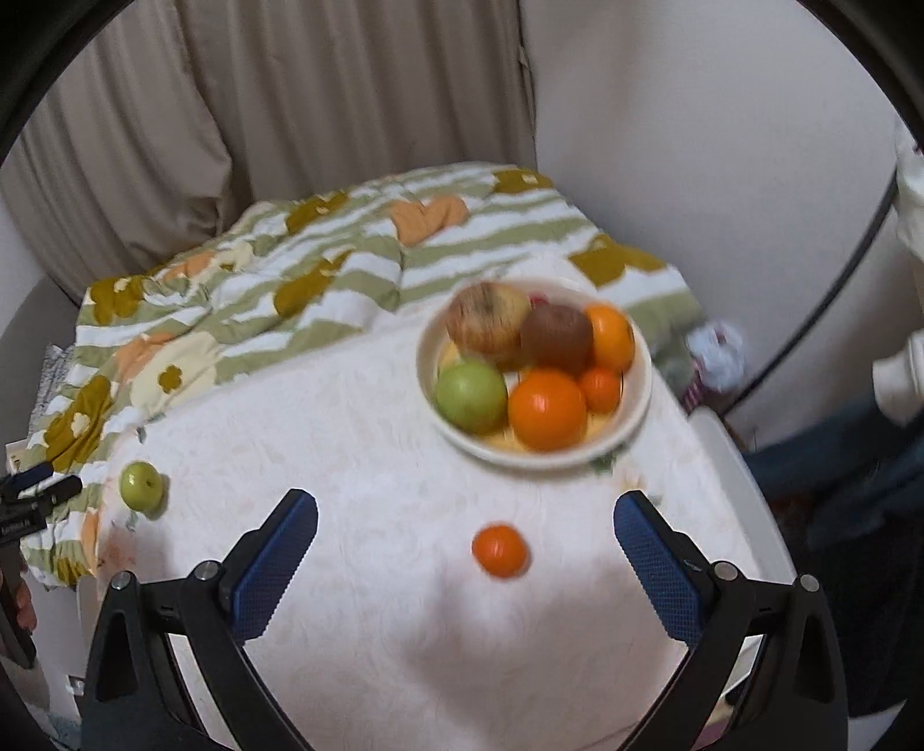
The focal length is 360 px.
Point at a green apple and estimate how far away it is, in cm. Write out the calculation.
Location: (471, 396)
Edges: (435, 385), (506, 408)
Size in the image = sqrt((506 - 435)^2 + (408 - 385)^2) = 75 px
True size ≈ 5.3 cm
Depth = focal length * true size / size in the image = 360 * 5.3 / 75 = 25.4 cm
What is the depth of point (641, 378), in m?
0.26
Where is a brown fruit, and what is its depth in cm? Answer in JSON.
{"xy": [556, 338], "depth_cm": 23.7}
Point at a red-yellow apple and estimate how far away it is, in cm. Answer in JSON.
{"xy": [487, 325], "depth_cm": 26.7}
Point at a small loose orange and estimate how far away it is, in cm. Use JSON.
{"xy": [500, 549], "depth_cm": 19.9}
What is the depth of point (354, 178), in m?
1.15
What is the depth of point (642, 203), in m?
0.74
